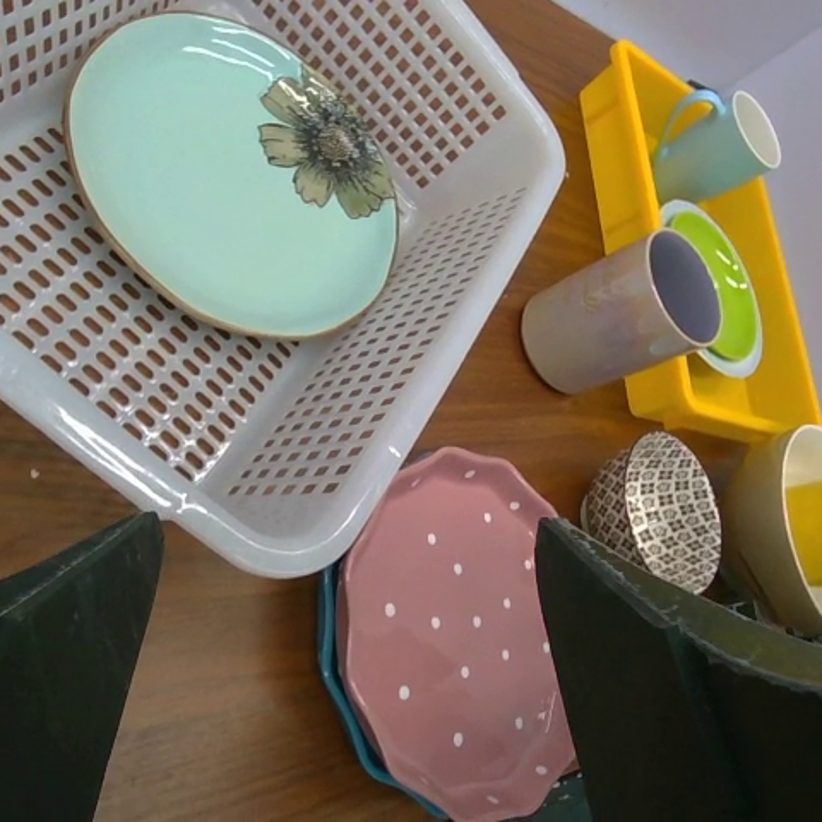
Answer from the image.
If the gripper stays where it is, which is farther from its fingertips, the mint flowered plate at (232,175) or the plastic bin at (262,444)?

The mint flowered plate

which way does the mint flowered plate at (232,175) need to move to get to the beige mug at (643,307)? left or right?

Right

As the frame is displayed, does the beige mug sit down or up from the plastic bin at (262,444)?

Up

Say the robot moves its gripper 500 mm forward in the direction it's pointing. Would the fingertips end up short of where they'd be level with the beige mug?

No

